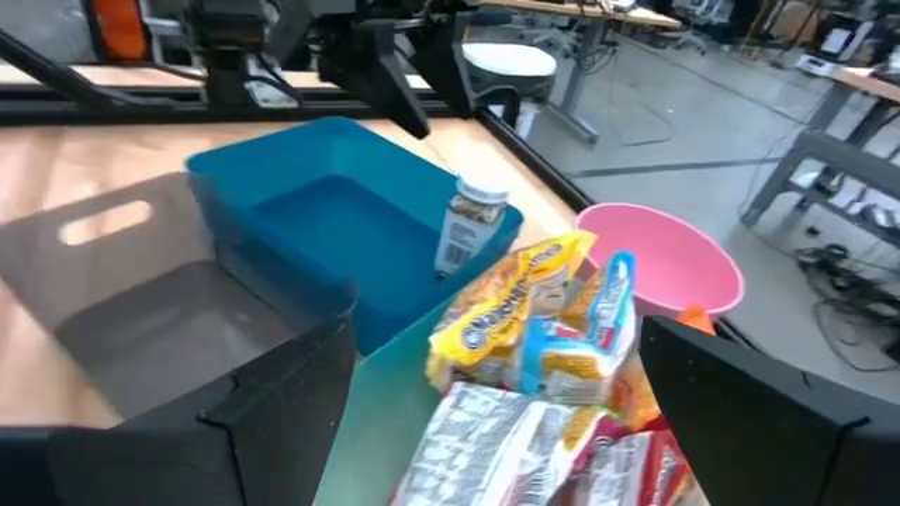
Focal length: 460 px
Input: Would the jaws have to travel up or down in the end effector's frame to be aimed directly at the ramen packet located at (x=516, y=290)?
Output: down
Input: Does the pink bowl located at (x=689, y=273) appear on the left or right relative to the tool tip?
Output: right
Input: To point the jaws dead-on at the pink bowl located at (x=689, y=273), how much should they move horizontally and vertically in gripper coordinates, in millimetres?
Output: right: 213 millimetres; down: 111 millimetres
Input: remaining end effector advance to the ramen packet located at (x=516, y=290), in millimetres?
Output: 164 millimetres
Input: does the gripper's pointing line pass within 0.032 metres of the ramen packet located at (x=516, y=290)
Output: no
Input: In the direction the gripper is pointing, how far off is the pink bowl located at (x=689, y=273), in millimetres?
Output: 299 millimetres
